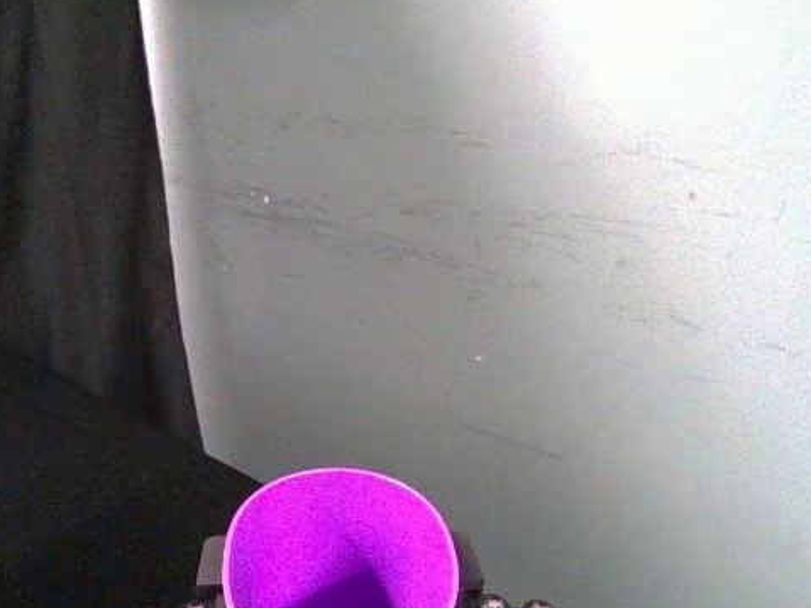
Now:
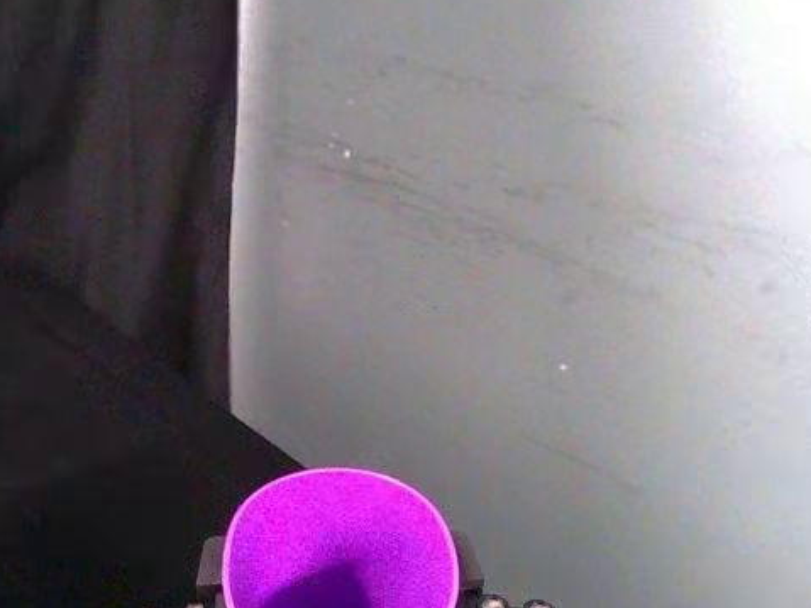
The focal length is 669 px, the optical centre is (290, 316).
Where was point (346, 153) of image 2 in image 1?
[265, 199]
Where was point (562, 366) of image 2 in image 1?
[477, 358]
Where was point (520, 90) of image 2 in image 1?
[398, 126]
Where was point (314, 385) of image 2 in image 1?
[274, 410]
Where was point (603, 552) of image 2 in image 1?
[542, 517]
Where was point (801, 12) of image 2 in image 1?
[597, 39]
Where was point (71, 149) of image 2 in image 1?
[20, 232]
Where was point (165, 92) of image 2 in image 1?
[97, 168]
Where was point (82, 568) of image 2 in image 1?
[66, 590]
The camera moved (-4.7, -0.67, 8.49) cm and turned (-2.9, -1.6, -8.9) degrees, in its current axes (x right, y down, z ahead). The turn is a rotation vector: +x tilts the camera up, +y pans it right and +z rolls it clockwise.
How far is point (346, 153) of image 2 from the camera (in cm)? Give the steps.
In image 1: (265, 199)
Lens distortion: small
Without the rotation = (265, 199) rotated by (2.9, 1.6, 8.9) degrees = (305, 163)
Parallax in x = 305 − 346 = -41 px
Pixels from centre = 305 − 290 = 15 px
Depth = (focal length × move right − pixels from centre × move ahead) ÷ parallax = (669 × (-4.7) − 15 × 8.49) ÷ (-41) = (-3144.3 − 127.35) ÷ (-41) = -3271.65 ÷ (-41) = 79.8 cm
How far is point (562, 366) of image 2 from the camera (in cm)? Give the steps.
In image 1: (477, 358)
Lens distortion: small
Without the rotation = (477, 358) rotated by (2.9, 1.6, 8.9) degrees = (490, 354)
Parallax in x = 490 − 562 = -72 px
Pixels from centre = 490 − 290 = 200 px
Depth = (focal length × move right − pixels from centre × move ahead) ÷ parallax = (669 × (-4.7) − 200 × 8.49) ÷ (-72) = (-3144.3 − 1698) ÷ (-72) = -4842.3 ÷ (-72) = 67.3 cm
